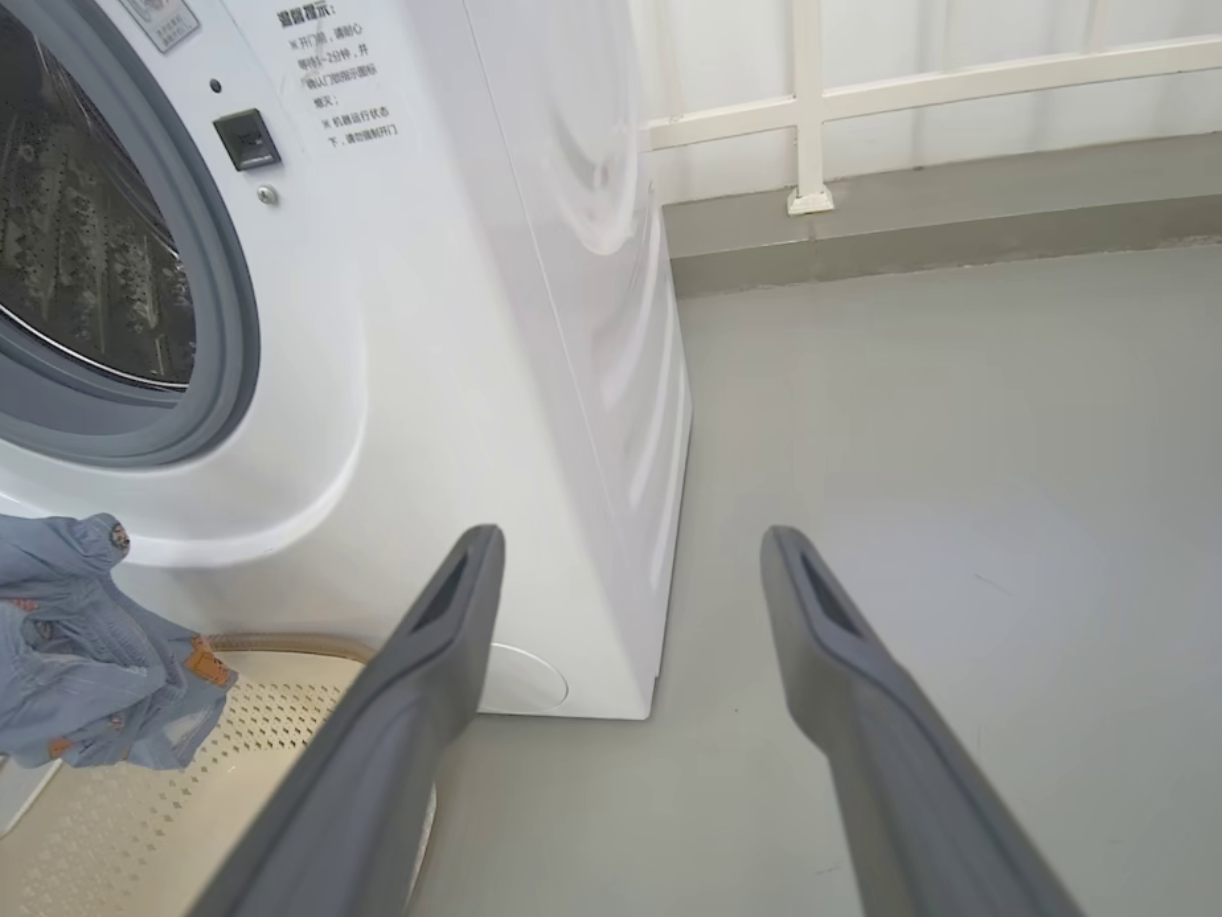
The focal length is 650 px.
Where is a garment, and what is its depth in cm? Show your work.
Position in the image: (50, 674)
Edge pixels: (46, 759), (50, 517)
Apparent span = √((50 - 46)² + (759 - 517)²) = 242 px
Physical span ≈ 12.2 cm
Distance from the camera = focal length × physical span / apparent span = 650 × 12.2 / 242 = 32.8 cm
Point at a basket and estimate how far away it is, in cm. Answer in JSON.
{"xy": [115, 842], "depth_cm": 47.8}
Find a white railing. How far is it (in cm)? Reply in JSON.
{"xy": [979, 78], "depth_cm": 88.7}
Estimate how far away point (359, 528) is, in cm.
38.7
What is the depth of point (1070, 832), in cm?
38.1
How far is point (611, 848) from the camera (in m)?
0.436
